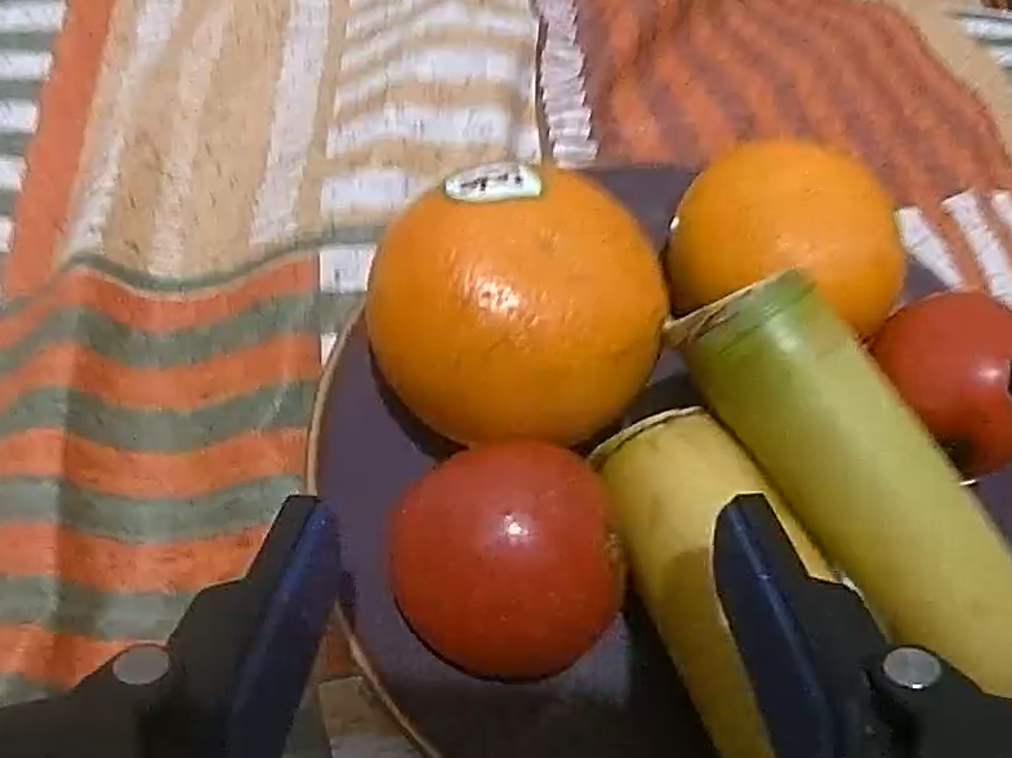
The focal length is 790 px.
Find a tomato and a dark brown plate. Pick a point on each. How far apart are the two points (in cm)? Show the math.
Tomato: pixel (503, 551), depth ≈ 13.4 cm
Dark brown plate: pixel (596, 754), depth ≈ 13.9 cm
Gap in the image plane ≈ 4.9 cm
Depth gap = 13.9 - 13.4 = 0.5 cm
Straight-line distance = √(gap in the image plane² + depth gap²) = √(4.9² + 0.5²) = 4.9 cm
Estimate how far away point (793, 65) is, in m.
0.28
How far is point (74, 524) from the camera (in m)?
0.16
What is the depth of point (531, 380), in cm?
15.5
